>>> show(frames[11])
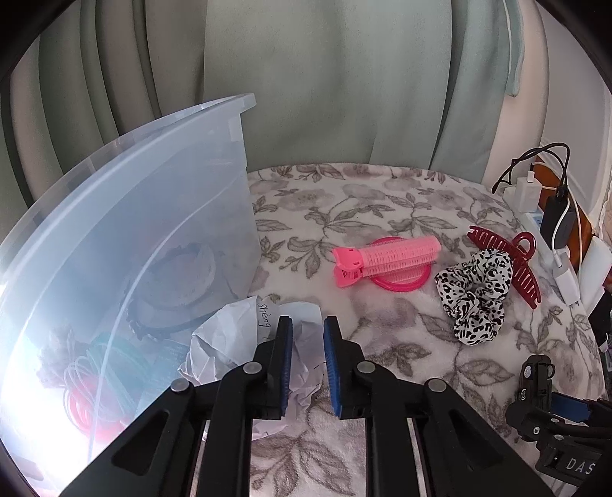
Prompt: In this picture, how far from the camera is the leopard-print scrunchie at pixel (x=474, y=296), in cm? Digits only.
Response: 15.2

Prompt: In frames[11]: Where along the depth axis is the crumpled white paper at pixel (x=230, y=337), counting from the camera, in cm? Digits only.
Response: 10.6

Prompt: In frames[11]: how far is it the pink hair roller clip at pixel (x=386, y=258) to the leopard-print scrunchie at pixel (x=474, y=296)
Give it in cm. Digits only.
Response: 8.5

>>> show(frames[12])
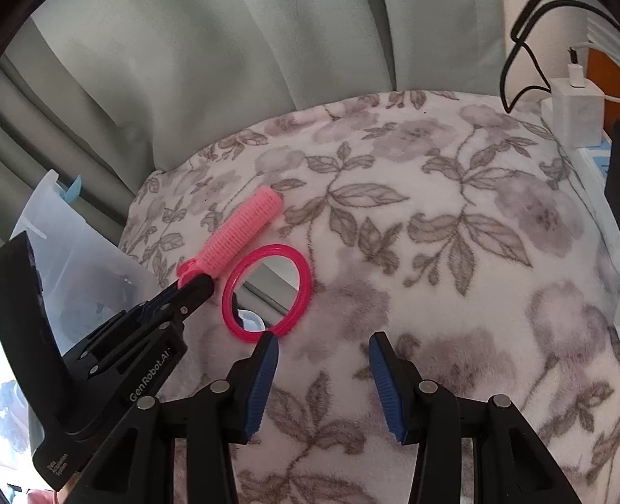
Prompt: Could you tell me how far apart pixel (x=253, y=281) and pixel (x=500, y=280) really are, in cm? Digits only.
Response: 16.0

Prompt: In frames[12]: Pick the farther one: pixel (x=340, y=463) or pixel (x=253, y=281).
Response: pixel (x=253, y=281)

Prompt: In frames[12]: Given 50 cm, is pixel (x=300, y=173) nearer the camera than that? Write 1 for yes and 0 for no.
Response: 1

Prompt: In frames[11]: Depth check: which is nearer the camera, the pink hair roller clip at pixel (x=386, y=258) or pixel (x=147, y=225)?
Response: pixel (x=147, y=225)

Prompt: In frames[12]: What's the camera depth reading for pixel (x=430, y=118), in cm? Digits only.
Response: 20.1

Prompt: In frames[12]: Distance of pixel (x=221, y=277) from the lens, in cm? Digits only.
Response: 19.8

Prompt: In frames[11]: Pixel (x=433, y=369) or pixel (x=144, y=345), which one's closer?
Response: pixel (x=144, y=345)

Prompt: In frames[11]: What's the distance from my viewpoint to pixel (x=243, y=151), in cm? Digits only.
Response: 16.2

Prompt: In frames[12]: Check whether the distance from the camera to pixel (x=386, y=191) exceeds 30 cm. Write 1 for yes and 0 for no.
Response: 0

